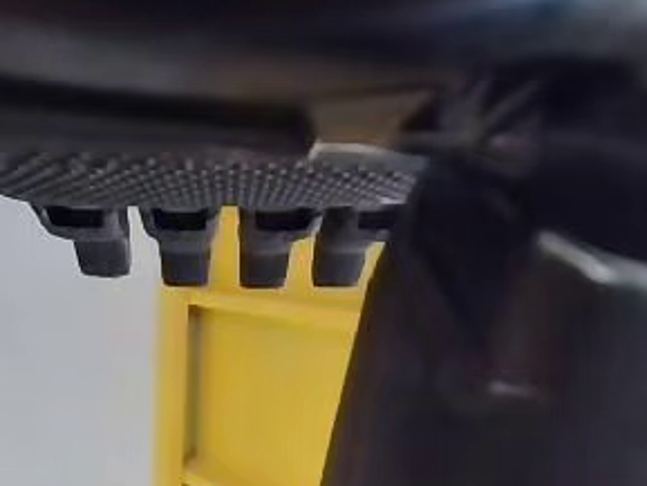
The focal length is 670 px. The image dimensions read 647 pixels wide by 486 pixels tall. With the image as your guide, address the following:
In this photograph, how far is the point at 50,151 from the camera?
0.218 feet

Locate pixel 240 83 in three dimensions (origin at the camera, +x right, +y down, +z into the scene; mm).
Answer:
(-7, -12, 57)

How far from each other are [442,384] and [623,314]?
1.3 cm

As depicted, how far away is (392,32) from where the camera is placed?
2.17 inches

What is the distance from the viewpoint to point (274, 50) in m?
0.055

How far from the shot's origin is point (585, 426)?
52 millimetres

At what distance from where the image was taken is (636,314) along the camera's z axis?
0.052m

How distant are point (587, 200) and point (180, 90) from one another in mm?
33

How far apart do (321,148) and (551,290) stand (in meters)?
0.023

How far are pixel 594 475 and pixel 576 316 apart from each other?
12 mm

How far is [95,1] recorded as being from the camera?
5.1 cm

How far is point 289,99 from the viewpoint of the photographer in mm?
58

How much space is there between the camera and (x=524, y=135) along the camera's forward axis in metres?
0.058

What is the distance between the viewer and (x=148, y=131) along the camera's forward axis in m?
0.059

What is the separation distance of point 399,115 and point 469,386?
23mm

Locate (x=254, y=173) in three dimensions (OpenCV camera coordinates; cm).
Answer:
(-0.7, -0.7, 7.3)

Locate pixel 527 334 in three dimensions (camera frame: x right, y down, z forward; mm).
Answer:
(15, 7, 53)
